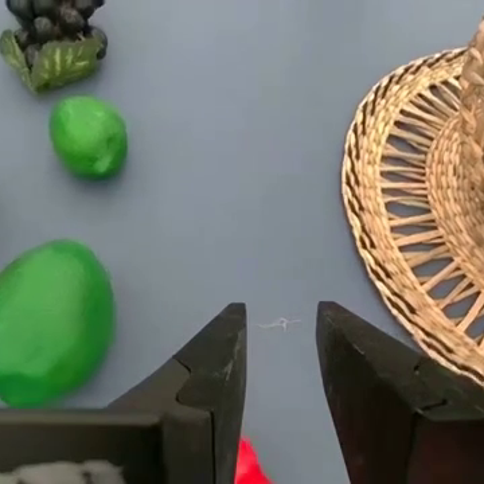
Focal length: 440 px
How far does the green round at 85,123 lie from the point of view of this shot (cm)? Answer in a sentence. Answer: The depth is 28.3 cm.
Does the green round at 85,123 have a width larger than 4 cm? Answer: yes
